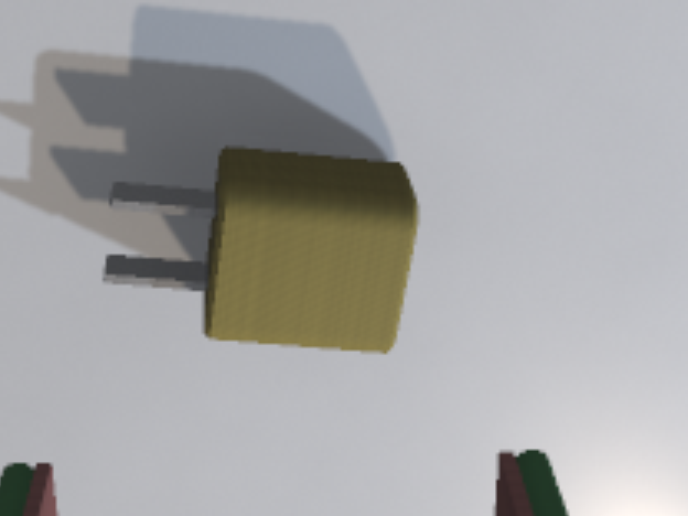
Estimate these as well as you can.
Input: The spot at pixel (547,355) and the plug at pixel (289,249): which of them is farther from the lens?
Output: the spot at pixel (547,355)
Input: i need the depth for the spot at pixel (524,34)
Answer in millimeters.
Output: 182 mm
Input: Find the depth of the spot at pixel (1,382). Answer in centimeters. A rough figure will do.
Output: 20 cm
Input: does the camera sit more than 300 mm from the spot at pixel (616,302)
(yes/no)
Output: no
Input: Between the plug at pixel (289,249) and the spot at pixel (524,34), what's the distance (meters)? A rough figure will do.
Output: 0.05 m
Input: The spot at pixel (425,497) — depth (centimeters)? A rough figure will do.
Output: 22 cm
